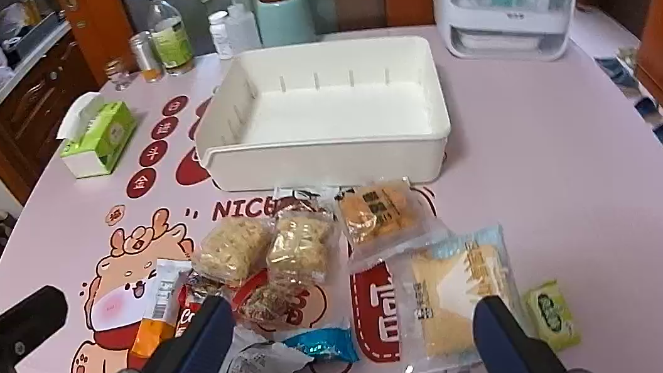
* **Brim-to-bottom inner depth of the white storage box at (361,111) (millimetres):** 83
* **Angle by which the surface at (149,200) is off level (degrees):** 0
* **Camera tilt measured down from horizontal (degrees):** 47
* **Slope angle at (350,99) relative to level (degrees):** 2
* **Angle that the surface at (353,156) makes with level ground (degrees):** 85
